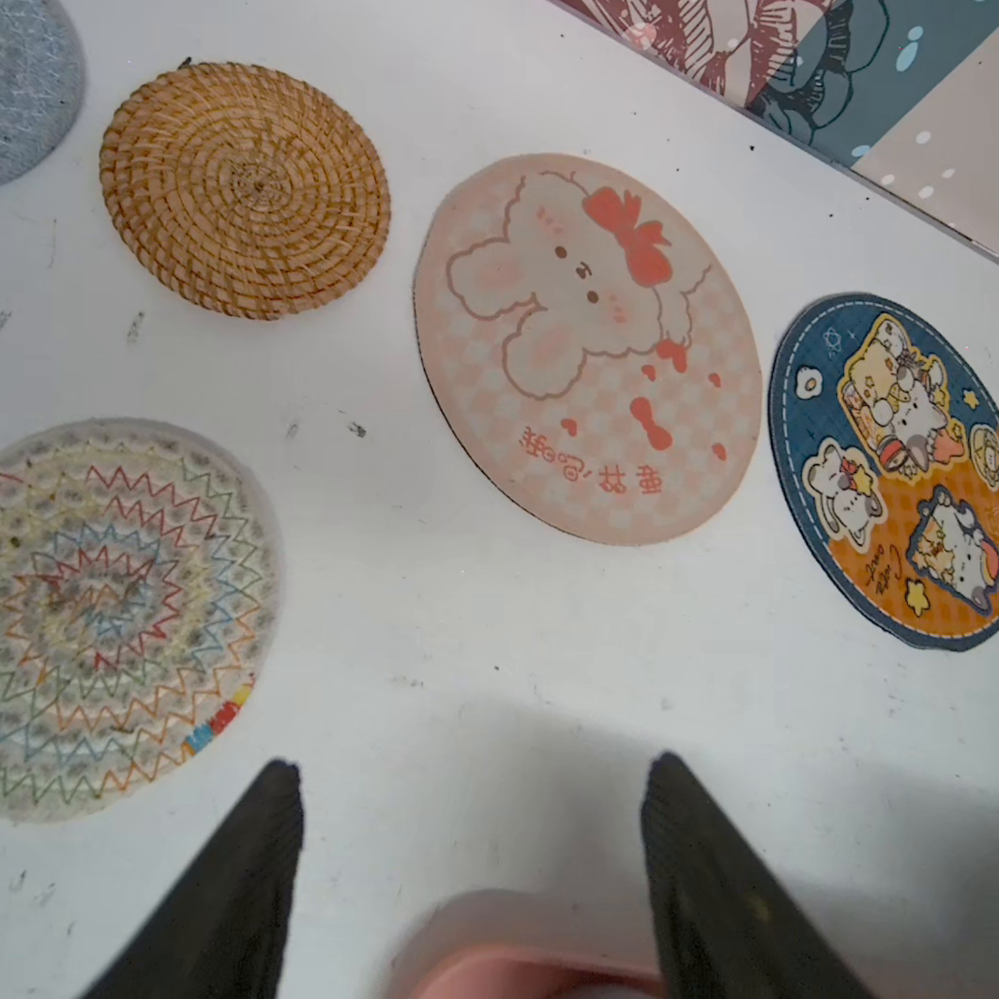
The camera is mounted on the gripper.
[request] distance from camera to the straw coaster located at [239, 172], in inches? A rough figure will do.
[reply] Roughly 10in.
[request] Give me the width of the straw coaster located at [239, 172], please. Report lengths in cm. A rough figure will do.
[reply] Roughly 11cm.
